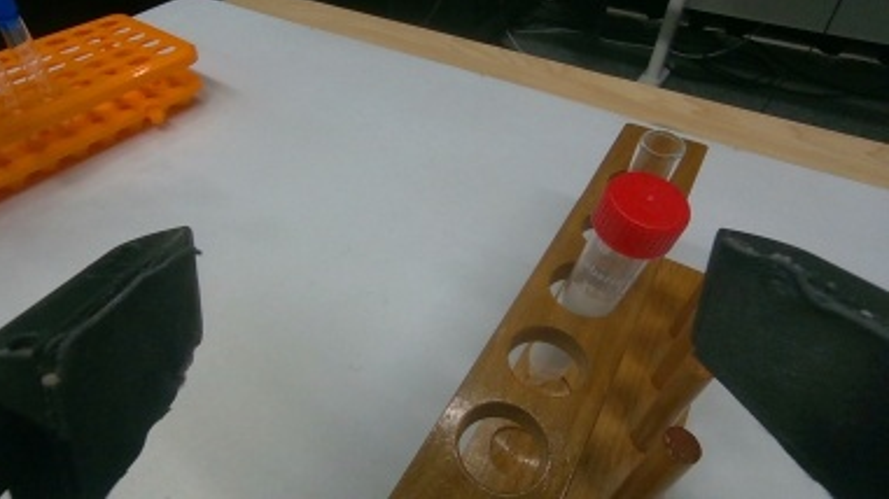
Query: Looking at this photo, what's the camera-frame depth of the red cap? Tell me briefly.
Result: Maybe 0.119 metres.
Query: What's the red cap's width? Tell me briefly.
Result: Just about 0.019 metres.
